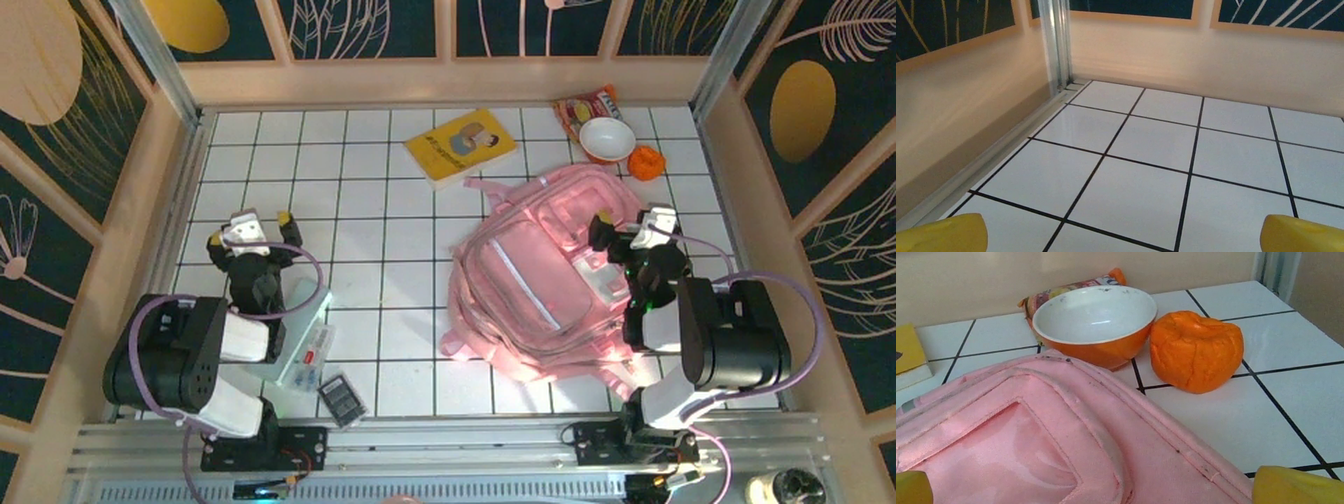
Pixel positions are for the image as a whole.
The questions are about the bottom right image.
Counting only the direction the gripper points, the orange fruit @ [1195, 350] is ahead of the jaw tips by 16.4 cm.
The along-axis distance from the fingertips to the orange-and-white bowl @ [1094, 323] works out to 26.7 cm.
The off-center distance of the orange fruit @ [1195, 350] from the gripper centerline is 8.6 cm right.
